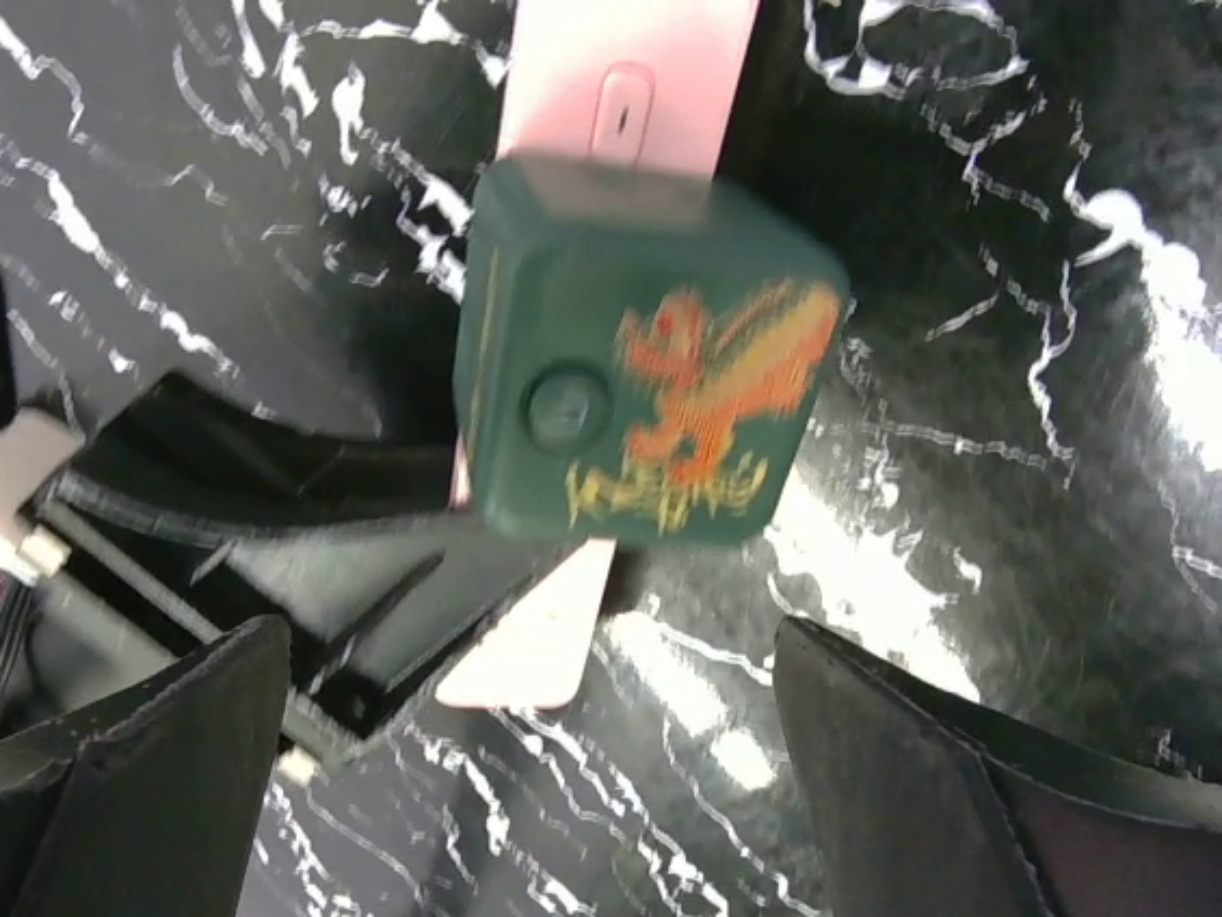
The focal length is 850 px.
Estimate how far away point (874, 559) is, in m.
0.22
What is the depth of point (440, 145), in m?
0.23
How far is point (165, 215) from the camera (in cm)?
28.2
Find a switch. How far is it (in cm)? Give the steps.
Location: (628, 87)
Endpoints: (597, 108), (648, 118)
Size in pixels = √((648 - 597)² + (118 - 108)²) = 52 px
True size ≈ 1.0 cm
Depth = focal length · true size / size in pixels = 850 · 1.0 / 52 = 16.3 cm
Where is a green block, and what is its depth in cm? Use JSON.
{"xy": [647, 334], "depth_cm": 13.1}
